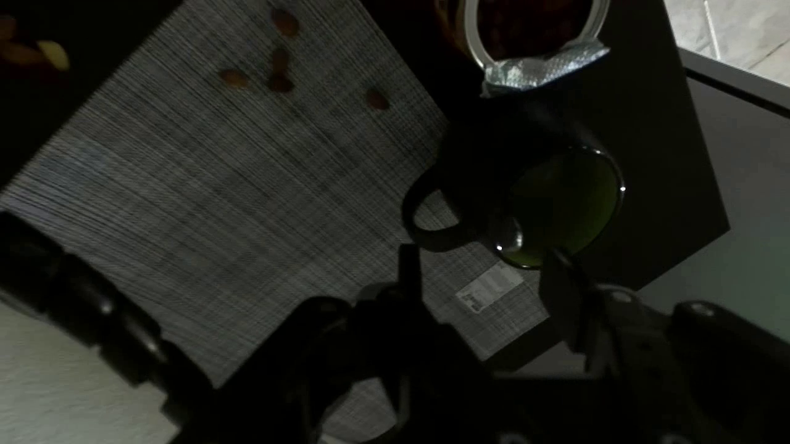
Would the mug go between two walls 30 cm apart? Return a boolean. True
